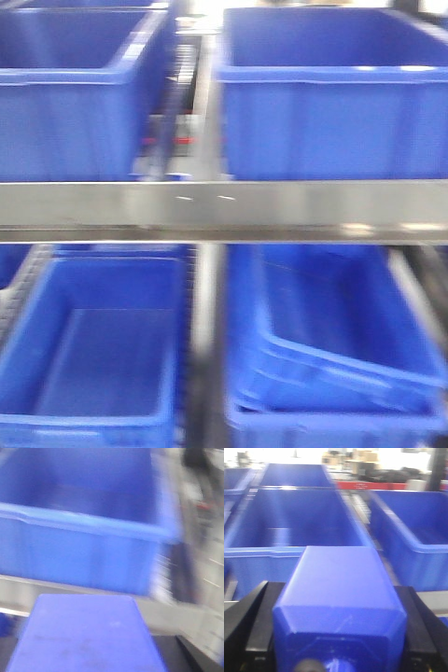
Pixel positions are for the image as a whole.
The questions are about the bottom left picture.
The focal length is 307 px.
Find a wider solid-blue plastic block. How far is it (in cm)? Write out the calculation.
Location: (85, 653)
Edge pixels: (8, 663), (163, 663)
Size in pixels = 163 - 8 = 155 px
Actual size ≈ 4.0 cm
Depth = focal length · actual size / size in pixels = 307 · 4.0 / 155 = 7.9 cm
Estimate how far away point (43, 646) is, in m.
0.085
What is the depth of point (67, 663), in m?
0.079
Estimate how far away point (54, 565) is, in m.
0.532
